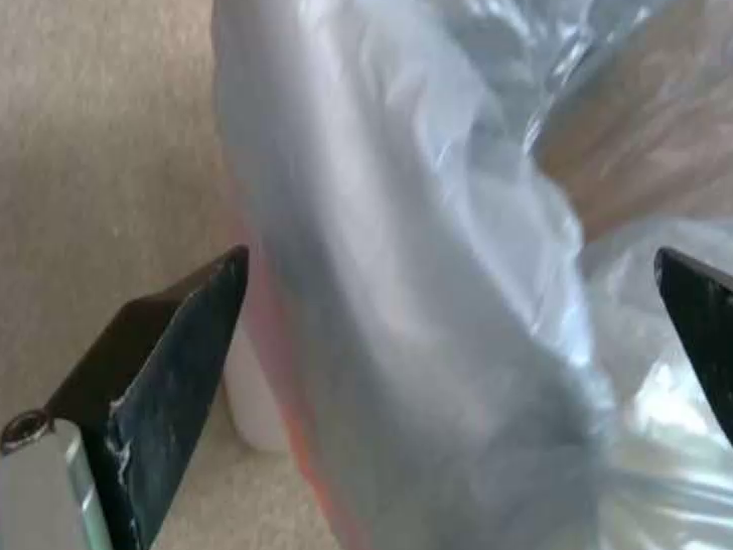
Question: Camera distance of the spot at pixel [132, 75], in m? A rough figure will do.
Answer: about 0.37 m

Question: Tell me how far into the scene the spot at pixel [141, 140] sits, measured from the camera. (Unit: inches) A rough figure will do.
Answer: about 14 in

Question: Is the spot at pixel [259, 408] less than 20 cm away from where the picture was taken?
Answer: no

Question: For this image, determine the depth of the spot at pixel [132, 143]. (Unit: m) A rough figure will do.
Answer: about 0.36 m

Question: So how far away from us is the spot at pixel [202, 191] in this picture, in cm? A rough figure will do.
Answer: about 37 cm

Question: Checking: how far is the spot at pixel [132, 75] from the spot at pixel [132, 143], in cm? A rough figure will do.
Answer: about 4 cm

